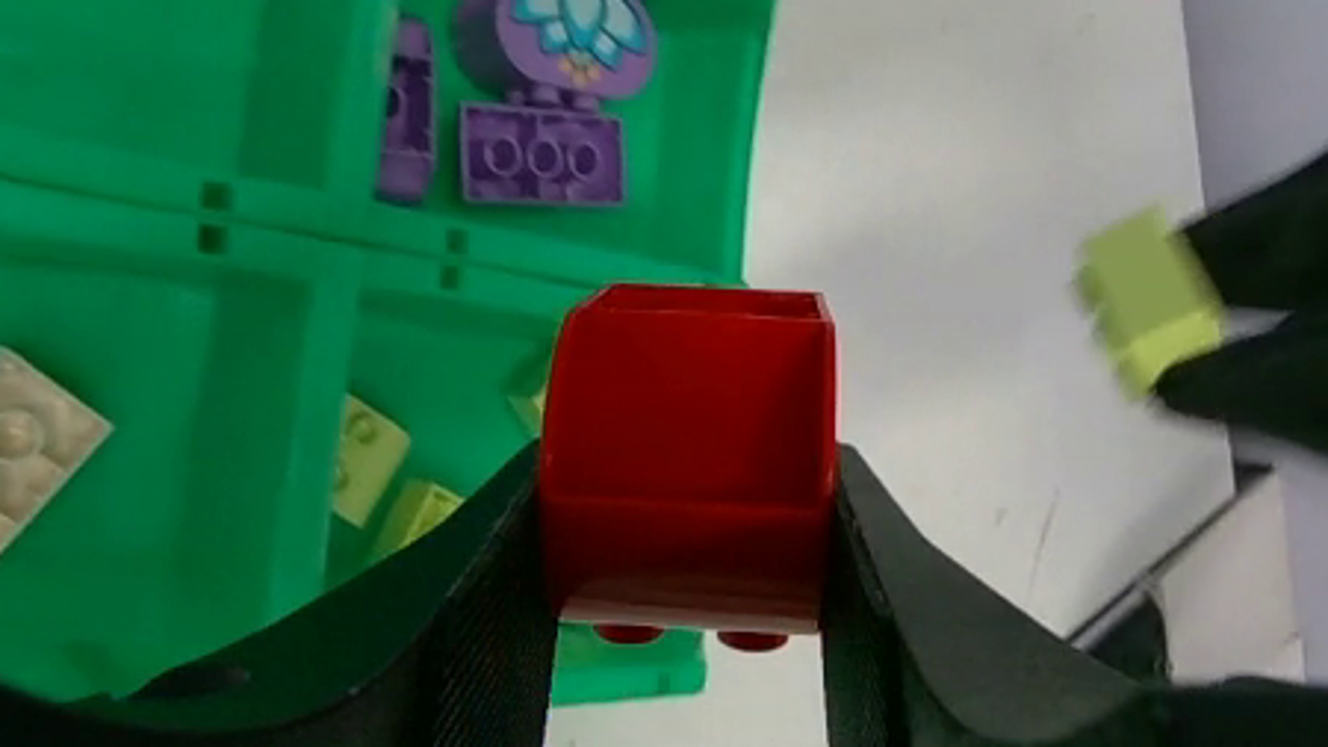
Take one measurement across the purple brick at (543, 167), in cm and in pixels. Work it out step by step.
True size ≈ 3.2 cm
Edges: (543, 107), (543, 205)
Size in the image = 205 − 107 = 98 px
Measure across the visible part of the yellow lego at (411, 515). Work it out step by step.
True size ≈ 2.8 cm
Edges: (376, 551), (441, 486)
Size in the image = √((441 − 376)² + (551 − 486)²) = 92 px
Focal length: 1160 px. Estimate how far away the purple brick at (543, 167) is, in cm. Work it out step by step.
Depth = focal length × true size / size in the image = 1160 × 3.2 / 98 = 37.9 cm
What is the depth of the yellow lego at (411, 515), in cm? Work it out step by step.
Depth = focal length × true size / size in the image = 1160 × 2.8 / 92 = 35.3 cm
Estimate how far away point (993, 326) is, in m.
0.598
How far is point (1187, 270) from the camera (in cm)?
23.6
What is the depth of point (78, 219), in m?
0.237
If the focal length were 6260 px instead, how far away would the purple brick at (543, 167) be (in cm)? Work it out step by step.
Depth = focal length × true size / size in the image = 6260 × 3.2 / 98 = 204.4 cm
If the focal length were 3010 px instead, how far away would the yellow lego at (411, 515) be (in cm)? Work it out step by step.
Depth = focal length × true size / size in the image = 3010 × 2.8 / 92 = 91.6 cm
